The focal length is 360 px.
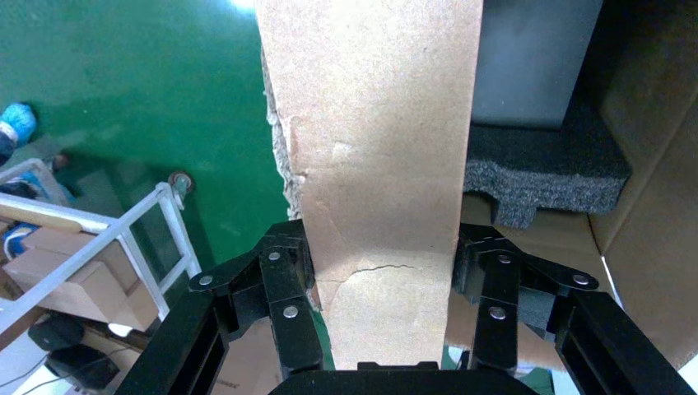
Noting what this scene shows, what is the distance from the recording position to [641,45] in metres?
0.37

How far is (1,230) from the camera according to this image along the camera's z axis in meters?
1.31

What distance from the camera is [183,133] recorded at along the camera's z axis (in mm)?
1428

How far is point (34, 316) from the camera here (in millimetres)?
1496

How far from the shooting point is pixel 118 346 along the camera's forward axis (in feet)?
5.13

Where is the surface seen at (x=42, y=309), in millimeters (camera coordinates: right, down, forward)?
(-1313, 461, 1514)

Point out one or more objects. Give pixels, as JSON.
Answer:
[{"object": "small box", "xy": [379, 164]}]

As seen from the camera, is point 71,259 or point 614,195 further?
point 71,259

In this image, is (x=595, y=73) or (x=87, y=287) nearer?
(x=595, y=73)

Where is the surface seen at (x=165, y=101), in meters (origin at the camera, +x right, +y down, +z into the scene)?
(-0.703, -0.383, 1.359)

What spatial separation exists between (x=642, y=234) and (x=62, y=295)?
4.777 ft

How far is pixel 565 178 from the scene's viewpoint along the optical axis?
350 millimetres

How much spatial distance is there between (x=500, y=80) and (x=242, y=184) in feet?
4.15

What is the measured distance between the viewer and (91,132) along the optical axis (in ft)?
5.18

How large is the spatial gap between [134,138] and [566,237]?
164.8cm

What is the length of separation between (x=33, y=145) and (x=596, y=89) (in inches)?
89.89

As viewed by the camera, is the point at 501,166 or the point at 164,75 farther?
the point at 164,75

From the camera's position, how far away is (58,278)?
3.411ft
